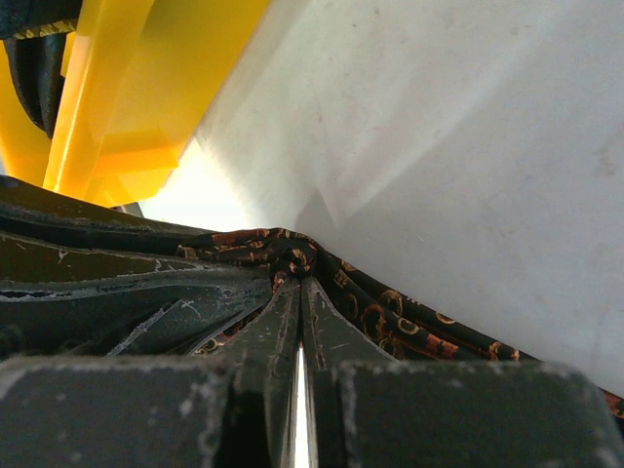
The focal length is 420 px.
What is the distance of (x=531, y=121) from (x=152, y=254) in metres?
0.105

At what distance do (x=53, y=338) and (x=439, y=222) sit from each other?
10.6 centimetres

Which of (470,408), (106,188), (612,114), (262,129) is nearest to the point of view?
(470,408)

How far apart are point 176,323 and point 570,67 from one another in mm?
119

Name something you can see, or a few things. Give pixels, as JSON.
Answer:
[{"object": "tie", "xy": [392, 316]}]

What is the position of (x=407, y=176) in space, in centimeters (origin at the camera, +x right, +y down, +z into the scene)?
(2.8, -1.7, 12.4)

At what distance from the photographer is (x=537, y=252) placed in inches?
4.11

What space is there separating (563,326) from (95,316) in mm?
116

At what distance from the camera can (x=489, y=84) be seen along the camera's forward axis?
0.341 ft

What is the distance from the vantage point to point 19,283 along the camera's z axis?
0.079 m

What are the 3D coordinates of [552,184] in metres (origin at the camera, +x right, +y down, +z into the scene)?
(0.056, -0.012, 0.099)

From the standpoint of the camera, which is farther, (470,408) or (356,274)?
(356,274)

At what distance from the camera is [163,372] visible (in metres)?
0.035

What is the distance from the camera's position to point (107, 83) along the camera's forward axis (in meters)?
0.119

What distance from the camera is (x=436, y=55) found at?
0.364 ft

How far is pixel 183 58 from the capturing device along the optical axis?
0.140m

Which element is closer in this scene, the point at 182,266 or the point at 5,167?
the point at 182,266

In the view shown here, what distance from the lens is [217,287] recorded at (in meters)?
0.123
